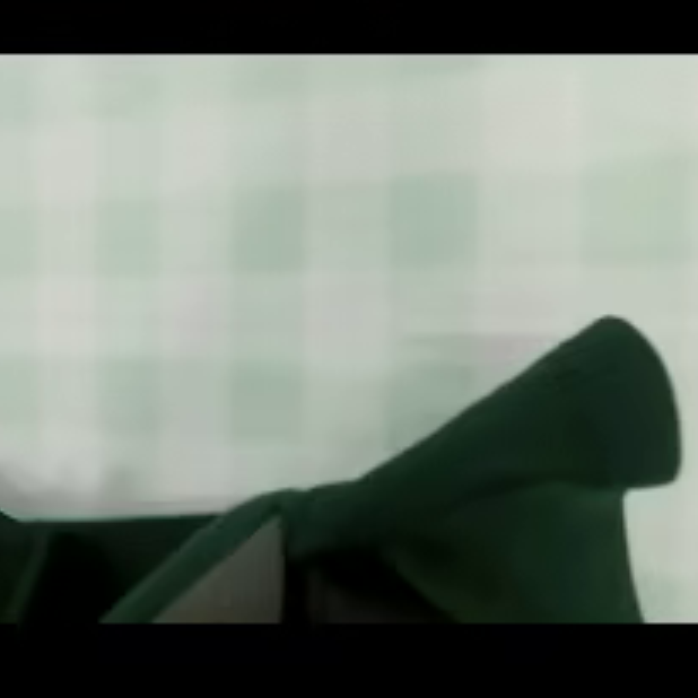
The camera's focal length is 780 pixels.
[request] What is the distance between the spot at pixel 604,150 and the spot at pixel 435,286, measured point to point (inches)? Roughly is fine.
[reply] about 3in
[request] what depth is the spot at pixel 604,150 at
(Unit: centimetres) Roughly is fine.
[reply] about 32cm
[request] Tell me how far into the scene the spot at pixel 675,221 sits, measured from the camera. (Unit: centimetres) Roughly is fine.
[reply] about 31cm
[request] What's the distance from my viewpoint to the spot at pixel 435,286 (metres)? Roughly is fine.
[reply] about 0.34m
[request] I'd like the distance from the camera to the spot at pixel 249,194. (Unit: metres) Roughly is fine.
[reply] about 0.37m
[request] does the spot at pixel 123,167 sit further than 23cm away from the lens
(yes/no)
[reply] yes
